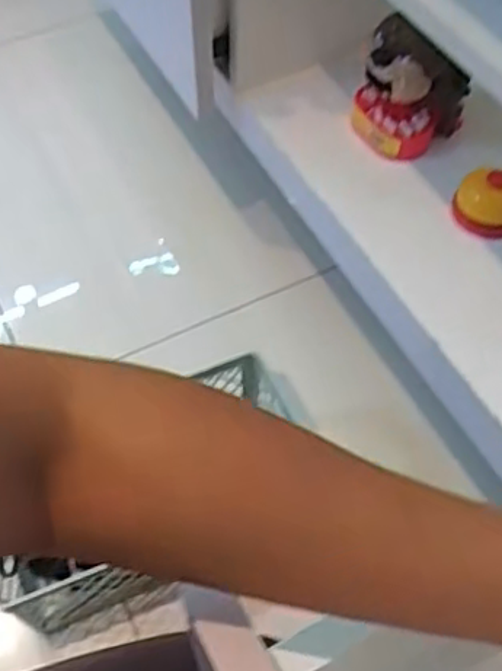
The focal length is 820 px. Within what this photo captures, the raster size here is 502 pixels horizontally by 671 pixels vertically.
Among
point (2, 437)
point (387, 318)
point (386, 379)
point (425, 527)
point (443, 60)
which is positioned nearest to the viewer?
point (2, 437)

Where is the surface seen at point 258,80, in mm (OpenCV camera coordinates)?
(7, -263, 844)

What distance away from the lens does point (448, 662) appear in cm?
49.7

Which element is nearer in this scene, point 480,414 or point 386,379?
point 480,414

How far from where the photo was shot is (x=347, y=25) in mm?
796

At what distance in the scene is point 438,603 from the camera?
1.027ft

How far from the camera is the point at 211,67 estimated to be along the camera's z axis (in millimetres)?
792

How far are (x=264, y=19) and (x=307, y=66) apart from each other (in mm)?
74

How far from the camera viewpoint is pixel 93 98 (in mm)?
1245

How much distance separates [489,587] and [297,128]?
1.989ft

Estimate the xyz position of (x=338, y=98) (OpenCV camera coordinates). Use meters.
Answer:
(0.087, -0.238, 0.824)

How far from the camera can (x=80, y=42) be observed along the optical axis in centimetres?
116.1

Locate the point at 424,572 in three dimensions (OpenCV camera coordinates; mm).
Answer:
(63, 86, 307)

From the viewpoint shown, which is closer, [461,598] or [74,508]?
[74,508]

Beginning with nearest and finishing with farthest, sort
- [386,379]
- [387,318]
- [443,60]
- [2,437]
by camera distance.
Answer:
[2,437]
[443,60]
[387,318]
[386,379]

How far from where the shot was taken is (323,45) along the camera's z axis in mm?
817

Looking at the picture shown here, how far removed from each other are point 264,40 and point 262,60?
25 mm

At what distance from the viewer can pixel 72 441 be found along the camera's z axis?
0.883 ft

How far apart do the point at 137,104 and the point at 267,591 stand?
1071mm

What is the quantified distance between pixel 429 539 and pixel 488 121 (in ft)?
1.811

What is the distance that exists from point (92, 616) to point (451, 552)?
0.498 metres

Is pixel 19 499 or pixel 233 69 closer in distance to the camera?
pixel 19 499

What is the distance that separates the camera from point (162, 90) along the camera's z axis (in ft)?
4.119
